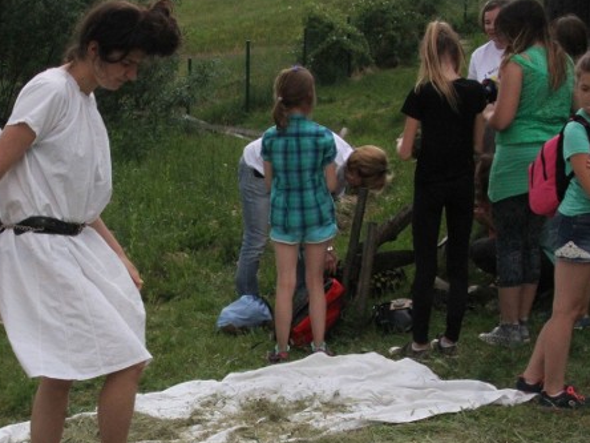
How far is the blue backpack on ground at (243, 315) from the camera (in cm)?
703.9
